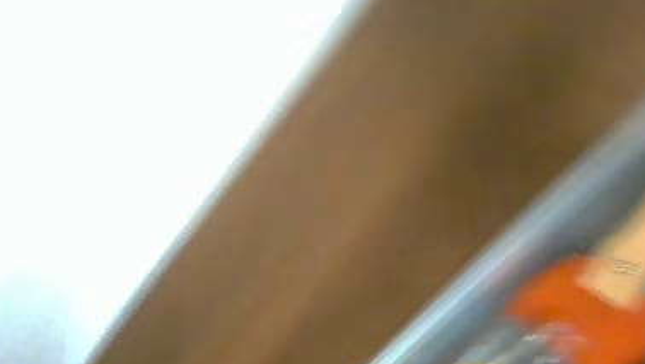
The spot at (69, 171) is how far from the camera (cm)? Tell me briefly.
Looks like 42 cm.

Guess how far the spot at (140, 317) is from the lens. Measure in cm. Tell me briefly.
56 cm.

How far off is the spot at (384, 108) from whoever took this picture (cm)? Answer in a sentence.
I'd estimate 49 cm.

I want to know how far the spot at (69, 171) is from the spot at (140, 317). Measure in cm. Answer in a sentence.
I'd say 19 cm.

I want to know how far the spot at (38, 342) is from the camera. Measure in cm. Tell me briefly.
About 50 cm.

From the camera, how far is the spot at (132, 31) (cm)? Tell me briefly.
Roughly 39 cm from the viewpoint.

